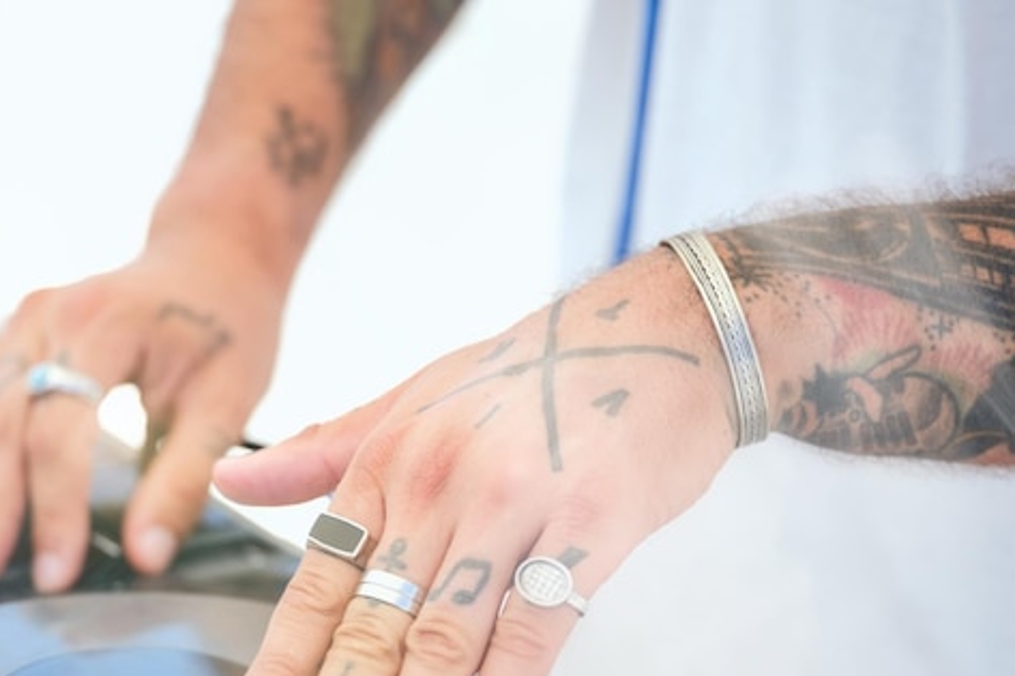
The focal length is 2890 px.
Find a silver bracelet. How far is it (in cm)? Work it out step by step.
Location: (728, 333)
Edge pixels: (692, 232), (762, 438)
Size in the image = √((762 − 692)² + (438 − 232)²) = 218 px
Real size ≈ 5.7 cm
Distance = focal length × real size / size in the image = 2890 × 5.7 / 218 = 75.6 cm
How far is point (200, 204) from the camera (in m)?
1.001
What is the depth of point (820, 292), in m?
0.744
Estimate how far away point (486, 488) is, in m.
0.768
